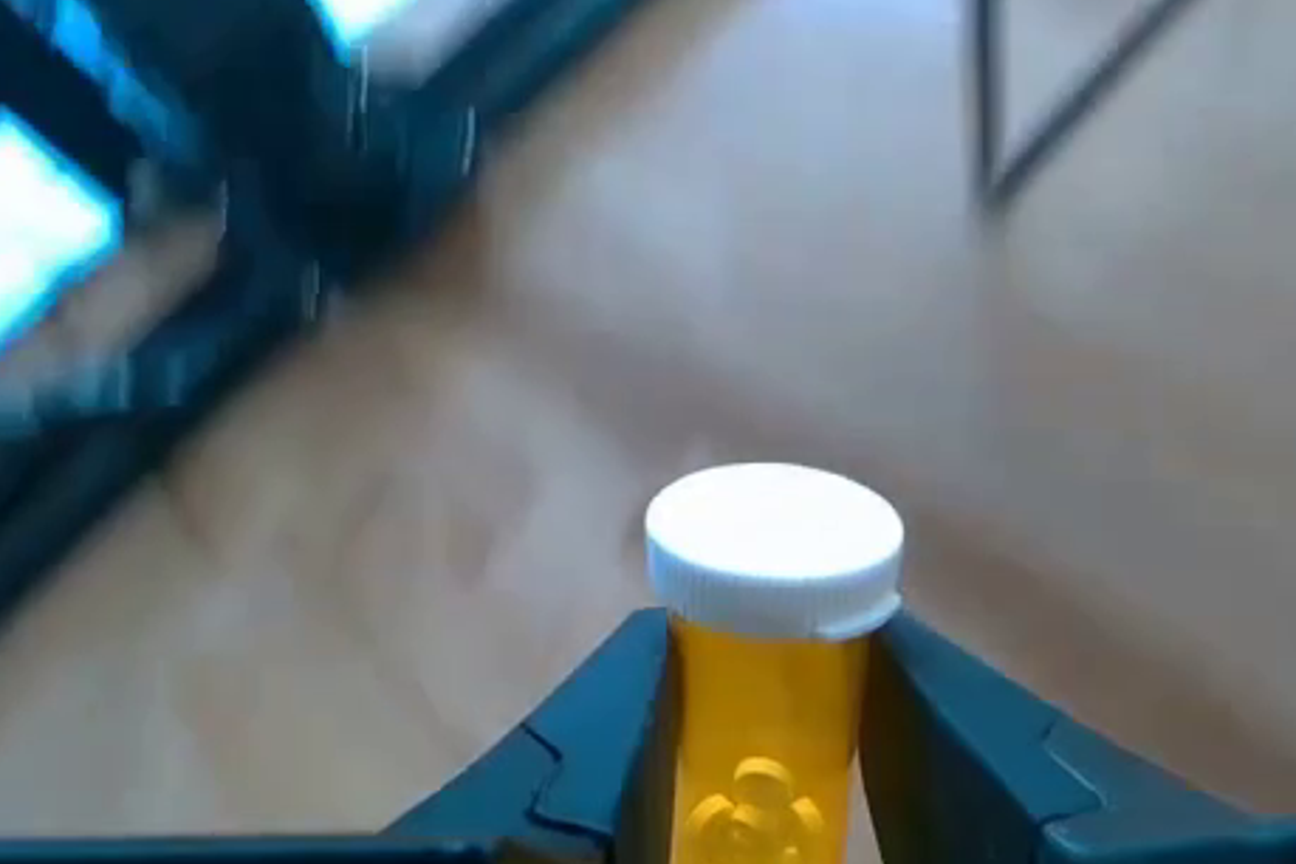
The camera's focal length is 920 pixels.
> Tell me if the white cap at column 775, row 537 would slide into a 1 cm opening without touching the sides. Reply YES or NO.
NO.
